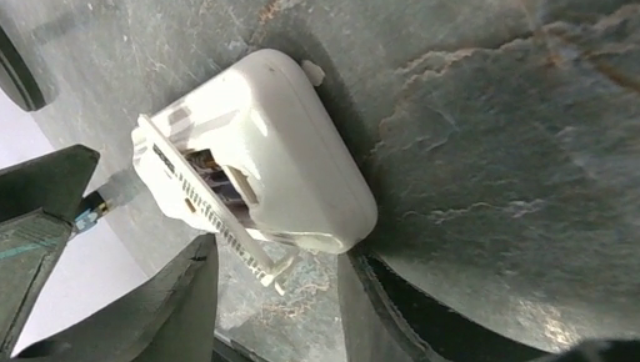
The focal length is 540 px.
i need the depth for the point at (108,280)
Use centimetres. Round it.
74 centimetres

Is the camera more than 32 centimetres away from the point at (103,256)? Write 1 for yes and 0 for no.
1

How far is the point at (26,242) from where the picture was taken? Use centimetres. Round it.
19 centimetres

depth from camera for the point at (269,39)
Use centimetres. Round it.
12 centimetres

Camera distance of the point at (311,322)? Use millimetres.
230 millimetres

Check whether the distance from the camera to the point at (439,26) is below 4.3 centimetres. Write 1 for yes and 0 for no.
0

